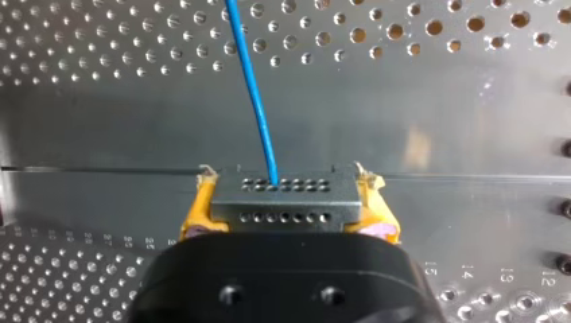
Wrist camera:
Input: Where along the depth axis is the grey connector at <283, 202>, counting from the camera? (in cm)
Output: about 11.6 cm
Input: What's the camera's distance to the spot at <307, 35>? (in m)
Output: about 0.237 m
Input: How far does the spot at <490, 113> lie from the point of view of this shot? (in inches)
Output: about 8.4 in
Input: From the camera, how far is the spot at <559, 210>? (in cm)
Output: about 21.0 cm
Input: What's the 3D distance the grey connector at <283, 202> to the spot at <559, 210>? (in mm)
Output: about 172 mm
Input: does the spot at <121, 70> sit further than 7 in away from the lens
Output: yep
